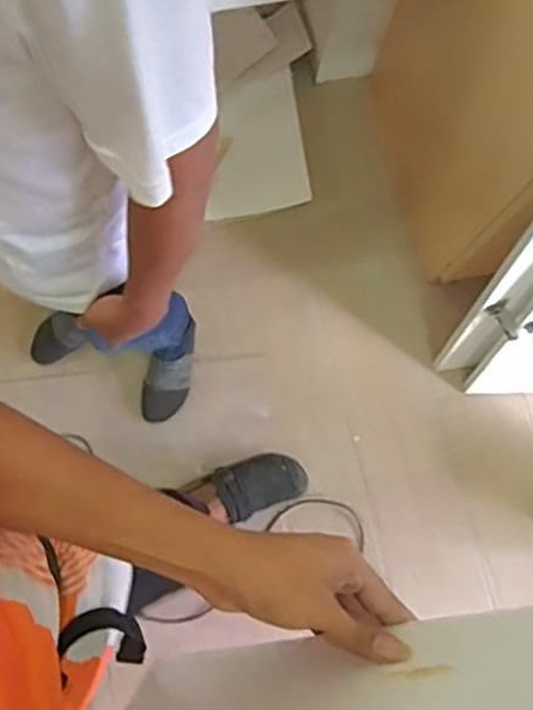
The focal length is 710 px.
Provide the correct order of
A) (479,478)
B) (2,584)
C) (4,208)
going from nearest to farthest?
(2,584) → (4,208) → (479,478)

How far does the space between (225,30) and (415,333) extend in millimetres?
892

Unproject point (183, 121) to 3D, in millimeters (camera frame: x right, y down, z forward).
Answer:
(-60, -169, 502)

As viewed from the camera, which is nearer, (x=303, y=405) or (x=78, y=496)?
(x=78, y=496)

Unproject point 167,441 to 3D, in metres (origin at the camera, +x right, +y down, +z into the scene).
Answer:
(-0.226, 0.193, 1.586)

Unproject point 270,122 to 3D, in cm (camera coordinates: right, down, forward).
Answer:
(0.6, -57.5, 174.1)

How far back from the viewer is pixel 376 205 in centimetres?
173.5

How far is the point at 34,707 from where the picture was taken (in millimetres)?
440

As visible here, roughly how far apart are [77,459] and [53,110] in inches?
10.44

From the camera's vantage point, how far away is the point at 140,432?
5.194 ft

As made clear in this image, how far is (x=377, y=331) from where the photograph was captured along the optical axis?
5.536 feet

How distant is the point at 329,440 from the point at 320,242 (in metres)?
0.479

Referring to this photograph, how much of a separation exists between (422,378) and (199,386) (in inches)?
19.87

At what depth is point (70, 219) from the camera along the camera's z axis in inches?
26.52

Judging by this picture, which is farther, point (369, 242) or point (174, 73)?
point (369, 242)

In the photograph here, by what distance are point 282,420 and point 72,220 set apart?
100.4 centimetres

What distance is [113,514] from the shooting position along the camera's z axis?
1.454 feet

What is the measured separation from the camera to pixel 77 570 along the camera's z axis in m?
0.540

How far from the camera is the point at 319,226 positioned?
1.744 meters

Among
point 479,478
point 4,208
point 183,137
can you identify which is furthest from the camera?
point 479,478

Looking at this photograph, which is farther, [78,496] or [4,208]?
[4,208]

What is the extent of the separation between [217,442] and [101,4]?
129.2 centimetres

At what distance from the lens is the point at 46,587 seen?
481mm
